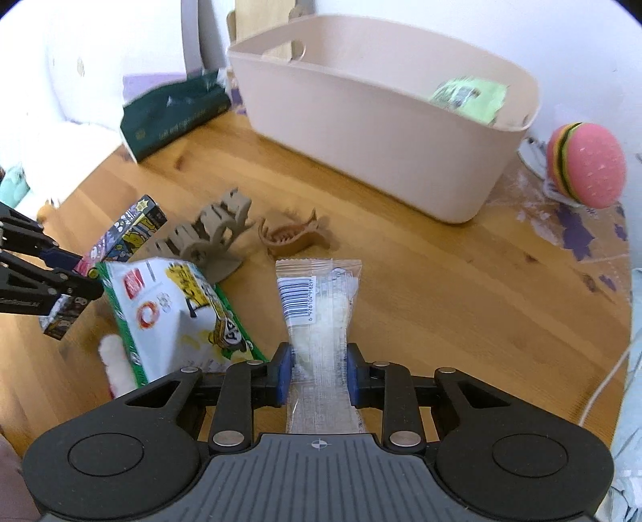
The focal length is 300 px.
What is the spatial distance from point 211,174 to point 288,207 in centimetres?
10.7

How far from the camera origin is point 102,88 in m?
0.63

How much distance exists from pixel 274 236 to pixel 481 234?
180mm

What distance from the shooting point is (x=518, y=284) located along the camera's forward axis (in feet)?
0.69

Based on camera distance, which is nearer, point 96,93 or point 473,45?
point 473,45

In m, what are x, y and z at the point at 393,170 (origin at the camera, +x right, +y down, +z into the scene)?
(0.058, -0.081, 0.220)

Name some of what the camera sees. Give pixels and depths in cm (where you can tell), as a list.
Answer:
- beige bin (361, 133): 20.7 cm
- green packet (470, 96): 16.6 cm
- barcode (297, 300): 12.4 cm
- burger toy (586, 165)

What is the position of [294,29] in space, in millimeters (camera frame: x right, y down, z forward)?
(-31, -303, 276)

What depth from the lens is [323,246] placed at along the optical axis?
23.7cm

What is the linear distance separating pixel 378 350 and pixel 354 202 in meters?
0.13

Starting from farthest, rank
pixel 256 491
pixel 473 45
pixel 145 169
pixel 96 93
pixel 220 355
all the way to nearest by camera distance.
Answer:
pixel 96 93 → pixel 145 169 → pixel 473 45 → pixel 220 355 → pixel 256 491

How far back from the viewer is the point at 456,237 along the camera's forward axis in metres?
0.23

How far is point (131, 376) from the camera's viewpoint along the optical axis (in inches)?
5.92

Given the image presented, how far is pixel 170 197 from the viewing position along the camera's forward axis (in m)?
0.28

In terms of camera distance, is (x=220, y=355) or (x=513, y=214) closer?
(x=220, y=355)

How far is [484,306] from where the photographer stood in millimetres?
203

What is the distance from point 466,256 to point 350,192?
118 mm

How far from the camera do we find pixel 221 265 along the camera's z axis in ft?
0.74
